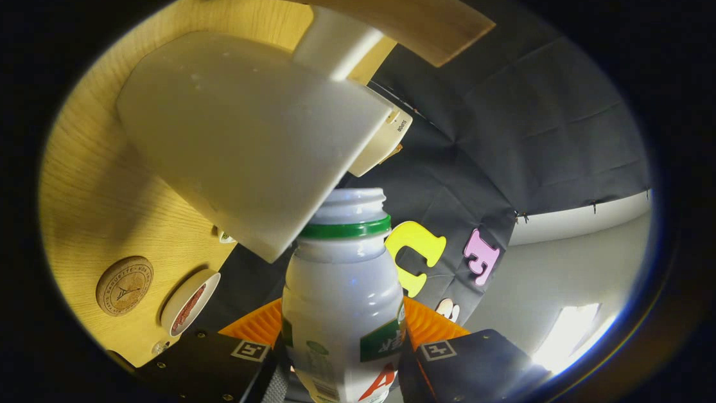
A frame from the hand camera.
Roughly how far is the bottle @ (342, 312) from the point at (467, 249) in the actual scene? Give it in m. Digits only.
0.981

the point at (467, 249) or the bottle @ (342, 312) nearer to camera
bottle @ (342, 312)

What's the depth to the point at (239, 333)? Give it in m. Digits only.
0.071

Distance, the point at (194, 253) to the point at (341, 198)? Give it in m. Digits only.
0.271

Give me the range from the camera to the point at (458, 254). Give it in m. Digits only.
0.853

